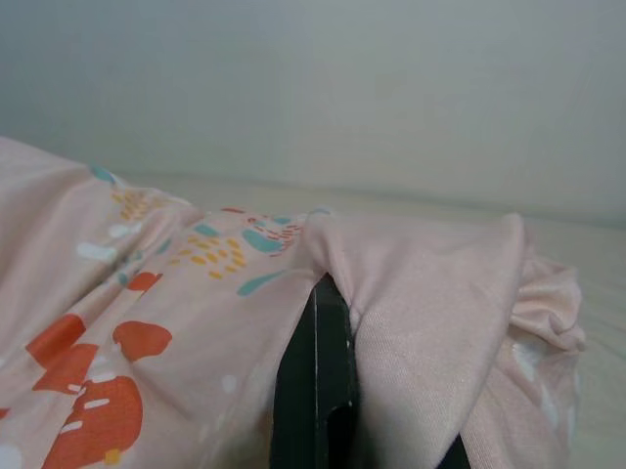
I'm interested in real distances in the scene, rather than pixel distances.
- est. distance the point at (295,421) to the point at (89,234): 19.2cm.
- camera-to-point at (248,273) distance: 17.1cm.
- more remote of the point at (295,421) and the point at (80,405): The point at (80,405).
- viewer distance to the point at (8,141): 23.2cm.
